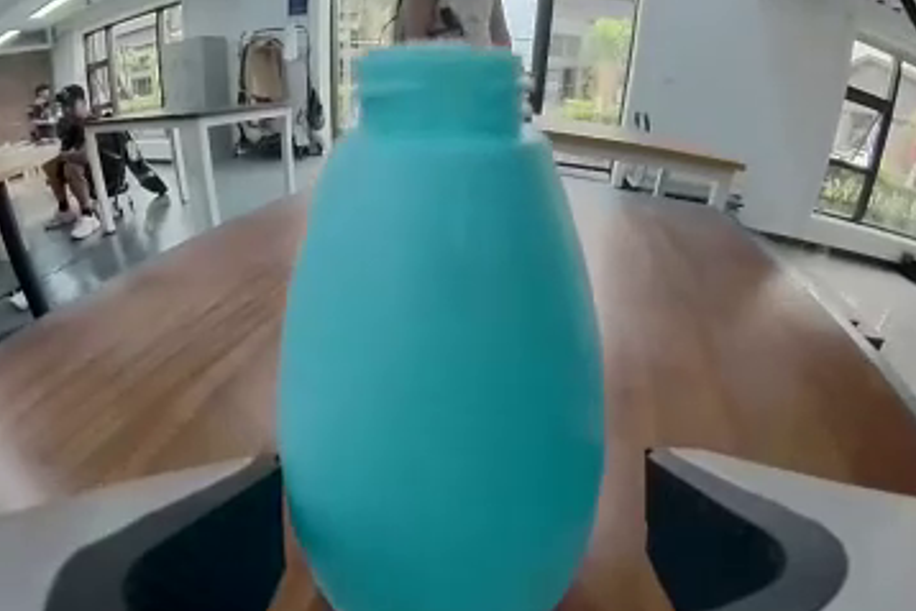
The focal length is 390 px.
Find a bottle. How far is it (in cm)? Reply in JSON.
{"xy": [441, 354], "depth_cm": 6.9}
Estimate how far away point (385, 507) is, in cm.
7.2
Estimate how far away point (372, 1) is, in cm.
375.9
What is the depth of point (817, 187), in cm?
322.1
